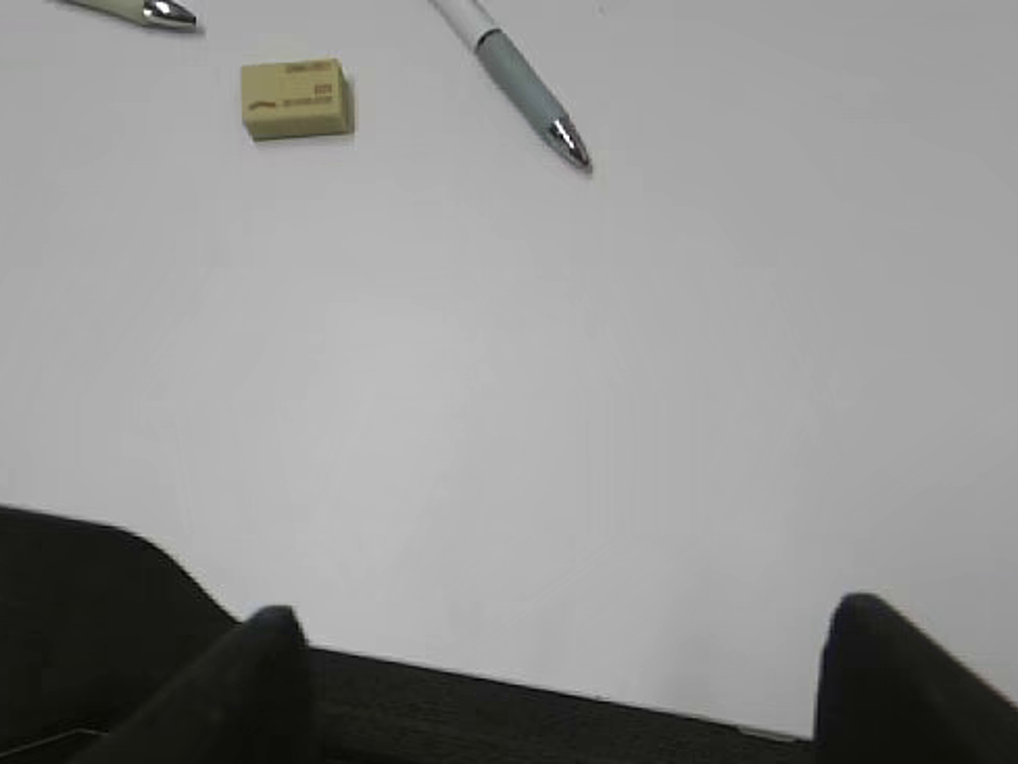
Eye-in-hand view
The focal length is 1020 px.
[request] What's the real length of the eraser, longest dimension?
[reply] 1.4 in
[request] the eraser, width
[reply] 0.9 in
